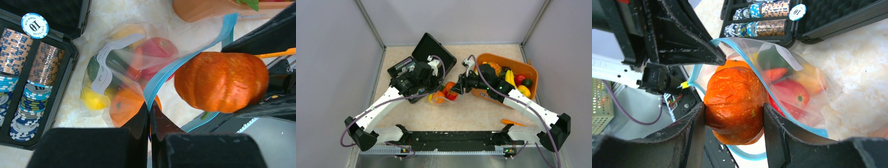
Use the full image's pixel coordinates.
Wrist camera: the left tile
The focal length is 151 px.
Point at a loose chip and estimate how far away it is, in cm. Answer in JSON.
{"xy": [34, 25], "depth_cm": 24.8}
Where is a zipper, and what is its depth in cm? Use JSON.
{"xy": [175, 67], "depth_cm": 12.3}
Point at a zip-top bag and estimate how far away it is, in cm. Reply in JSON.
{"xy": [150, 30], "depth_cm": 35.8}
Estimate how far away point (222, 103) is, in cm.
11.7
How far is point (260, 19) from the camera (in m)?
0.448
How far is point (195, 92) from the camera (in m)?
0.124
